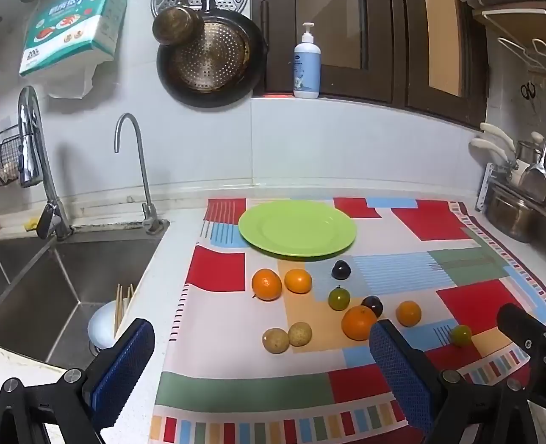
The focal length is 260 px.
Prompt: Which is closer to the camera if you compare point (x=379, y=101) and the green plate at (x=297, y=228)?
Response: Pretty sure it's the green plate at (x=297, y=228).

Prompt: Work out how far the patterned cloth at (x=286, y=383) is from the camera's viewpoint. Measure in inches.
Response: About 8.5 inches from the camera.

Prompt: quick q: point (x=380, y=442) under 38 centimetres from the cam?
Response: yes

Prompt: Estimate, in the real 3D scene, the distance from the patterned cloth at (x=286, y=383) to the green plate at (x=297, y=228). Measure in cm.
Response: It's about 30.7 centimetres.

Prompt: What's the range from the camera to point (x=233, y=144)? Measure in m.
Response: Maybe 0.549 metres.

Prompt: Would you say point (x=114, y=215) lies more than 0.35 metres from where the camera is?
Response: yes

